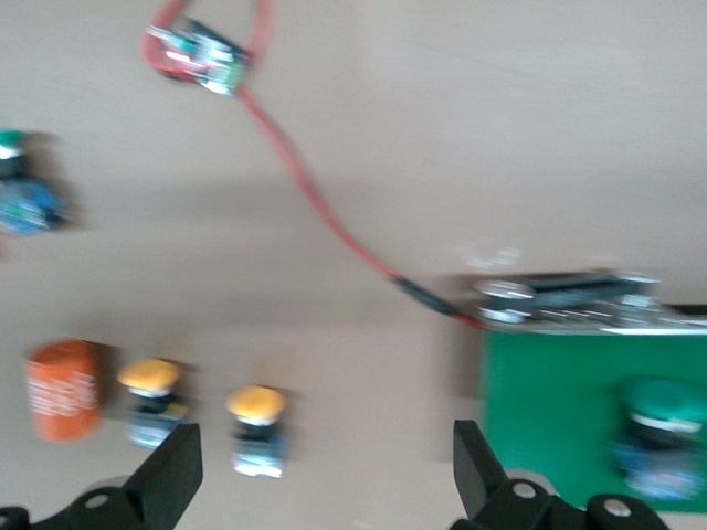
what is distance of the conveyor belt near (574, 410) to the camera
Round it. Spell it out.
thirty centimetres

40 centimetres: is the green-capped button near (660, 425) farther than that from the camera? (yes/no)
no

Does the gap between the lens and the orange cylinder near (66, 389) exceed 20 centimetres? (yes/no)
yes

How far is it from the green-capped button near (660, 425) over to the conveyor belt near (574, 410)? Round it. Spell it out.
six centimetres

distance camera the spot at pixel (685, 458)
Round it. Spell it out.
thirty centimetres

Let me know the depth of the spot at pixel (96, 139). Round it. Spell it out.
thirty-four centimetres

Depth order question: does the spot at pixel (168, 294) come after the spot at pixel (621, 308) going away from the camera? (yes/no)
yes

